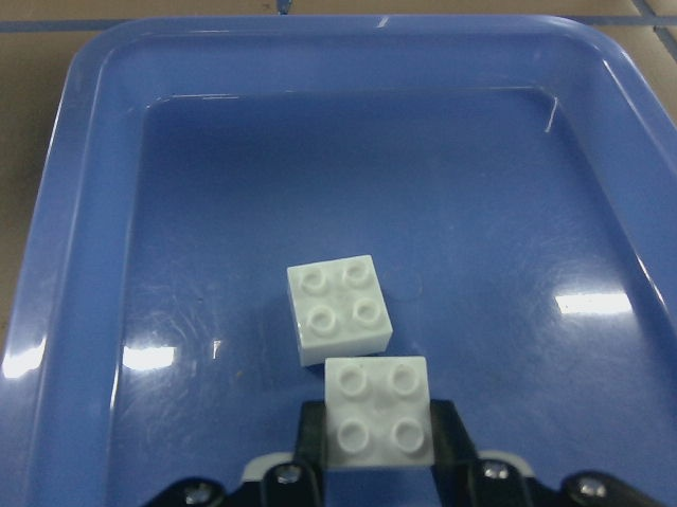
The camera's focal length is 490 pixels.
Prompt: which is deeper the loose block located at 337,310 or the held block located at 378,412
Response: the loose block

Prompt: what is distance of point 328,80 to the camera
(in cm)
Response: ~25 cm

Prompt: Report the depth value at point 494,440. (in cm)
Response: ~17 cm

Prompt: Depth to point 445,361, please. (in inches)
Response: ~7 in

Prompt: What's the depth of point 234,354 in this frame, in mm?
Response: ~181 mm

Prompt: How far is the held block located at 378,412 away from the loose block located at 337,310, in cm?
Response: ~4 cm

